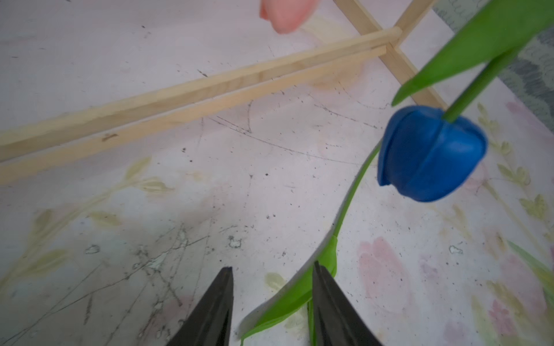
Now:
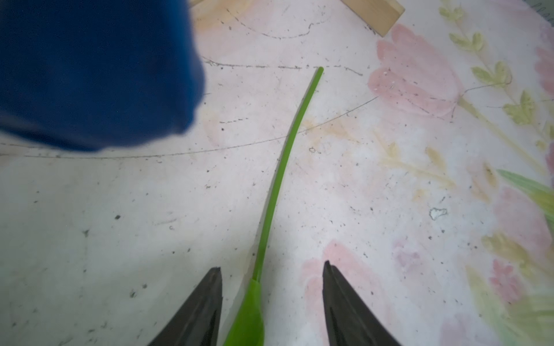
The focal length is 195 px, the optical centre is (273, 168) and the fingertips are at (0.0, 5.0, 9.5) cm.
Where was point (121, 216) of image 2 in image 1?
[268, 175]
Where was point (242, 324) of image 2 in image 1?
[325, 256]
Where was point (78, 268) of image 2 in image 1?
[245, 192]
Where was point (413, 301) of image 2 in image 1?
[429, 298]
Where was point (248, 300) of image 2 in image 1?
[329, 245]
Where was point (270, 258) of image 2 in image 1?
[342, 230]
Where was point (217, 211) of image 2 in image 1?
[317, 192]
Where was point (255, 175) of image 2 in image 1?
[341, 180]
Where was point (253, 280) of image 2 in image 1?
[333, 236]
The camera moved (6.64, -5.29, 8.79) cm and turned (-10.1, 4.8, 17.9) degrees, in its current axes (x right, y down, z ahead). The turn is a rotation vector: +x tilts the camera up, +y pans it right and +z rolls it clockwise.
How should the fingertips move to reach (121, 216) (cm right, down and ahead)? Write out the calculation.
In image 1: (268, 175)
Lens distortion: small
With the camera's turn undone = (268, 175) rotated by (10.1, -4.8, -17.9) degrees = (249, 145)
Parallax in x = 249 - 121 = 128 px
Pixels from centre = 249 - 273 = -24 px
Depth = (focal length · move right - pixels from centre · move ahead) / parallax = (195 · 6.64 - (-24) · 8.79) / 128 = (1294.8 - (-210.96)) / 128 = 1505.76 / 128 = 11.8 cm
Right of the camera ≈ -9.2 cm
Down from the camera ≈ 2.7 cm
From the fingertips = (right, down, depth) - fingertips = (-9.2, 2.7, 11.8) - (0.0, 5.0, 9.5) = (-9.2, -2.3, 2.3) cm
If I closed now, would that point be between the fingertips? no
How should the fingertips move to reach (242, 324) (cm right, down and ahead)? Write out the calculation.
In image 1: (325, 256)
Lens distortion: small
With the camera's turn undone = (325, 256) rotated by (10.1, -4.8, -17.9) degrees = (323, 200)
Parallax in y = 200 - 324 = -124 px
Pixels from centre = 200 - 168 = 32 px
Depth = (focal length · move down - pixels from centre · move ahead) / parallax = (195 · (-5.29) - 32 · 8.79) / (-124) = (-1031.55 - 281.28) / (-124) = -1312.83 / (-124) = 10.6 cm
Right of the camera ≈ -1.6 cm
Down from the camera ≈ 8.0 cm
From the fingertips = (right, down, depth) - fingertips = (-1.6, 8.0, 10.6) - (0.0, 5.0, 9.5) = (-1.6, 3.0, 1.1) cm
If I closed now, would that point be between the fingertips? no
